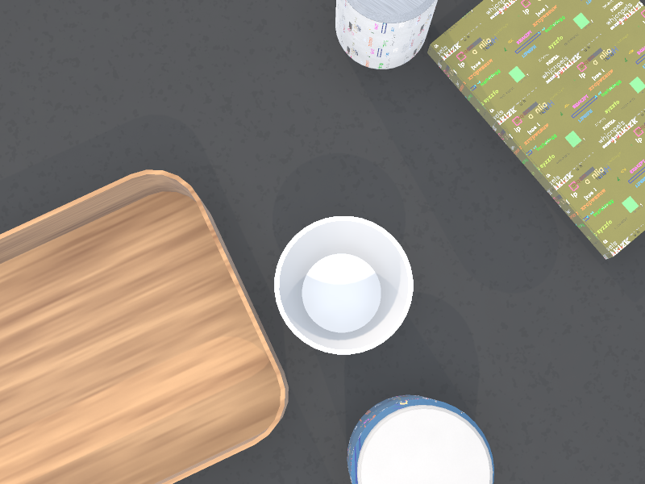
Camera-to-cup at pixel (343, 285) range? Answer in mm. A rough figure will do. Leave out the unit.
827

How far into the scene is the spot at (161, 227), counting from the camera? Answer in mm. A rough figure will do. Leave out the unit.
833

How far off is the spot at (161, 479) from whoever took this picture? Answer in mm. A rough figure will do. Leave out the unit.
814

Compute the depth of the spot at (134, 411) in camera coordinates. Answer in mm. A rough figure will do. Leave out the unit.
819

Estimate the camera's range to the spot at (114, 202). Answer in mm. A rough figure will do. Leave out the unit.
805

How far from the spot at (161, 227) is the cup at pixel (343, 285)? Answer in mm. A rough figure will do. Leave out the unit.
134

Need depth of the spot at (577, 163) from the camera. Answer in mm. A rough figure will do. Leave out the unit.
817

